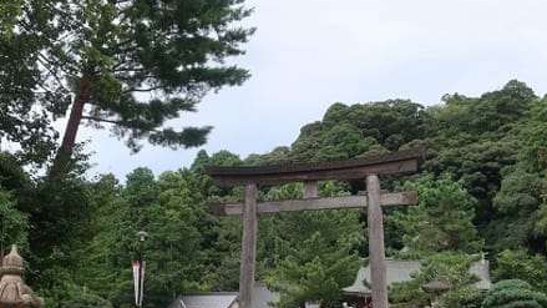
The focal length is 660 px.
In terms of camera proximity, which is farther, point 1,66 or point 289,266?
point 289,266

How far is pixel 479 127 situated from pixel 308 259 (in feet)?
115

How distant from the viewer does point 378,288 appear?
15532 millimetres

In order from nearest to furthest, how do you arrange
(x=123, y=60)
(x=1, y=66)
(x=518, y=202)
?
(x=1, y=66) < (x=123, y=60) < (x=518, y=202)

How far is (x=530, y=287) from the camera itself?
1377cm

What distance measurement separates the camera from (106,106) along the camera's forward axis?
1501 centimetres

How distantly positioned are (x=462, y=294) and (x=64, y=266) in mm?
8640

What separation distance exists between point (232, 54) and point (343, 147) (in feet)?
123

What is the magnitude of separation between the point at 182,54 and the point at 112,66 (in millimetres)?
1997

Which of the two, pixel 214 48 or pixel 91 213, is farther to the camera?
pixel 214 48

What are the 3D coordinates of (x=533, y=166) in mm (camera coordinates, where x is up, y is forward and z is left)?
(-817, 42368, -16576)

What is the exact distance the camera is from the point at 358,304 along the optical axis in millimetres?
34544

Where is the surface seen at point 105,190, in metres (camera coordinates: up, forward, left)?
(-0.82, 14.66, 3.80)

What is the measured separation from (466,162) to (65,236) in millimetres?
41267

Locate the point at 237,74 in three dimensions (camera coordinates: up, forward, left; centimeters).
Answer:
(198, 1643, 91)

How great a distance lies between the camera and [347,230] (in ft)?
91.9

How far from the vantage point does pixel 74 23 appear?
12.5 meters

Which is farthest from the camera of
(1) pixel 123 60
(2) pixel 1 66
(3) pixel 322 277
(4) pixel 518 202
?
(4) pixel 518 202

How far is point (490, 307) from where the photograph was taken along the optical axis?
13272mm

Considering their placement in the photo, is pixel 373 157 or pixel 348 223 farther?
pixel 348 223

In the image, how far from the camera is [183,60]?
1535 centimetres

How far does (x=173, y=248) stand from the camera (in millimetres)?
33095

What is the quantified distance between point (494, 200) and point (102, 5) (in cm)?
3664
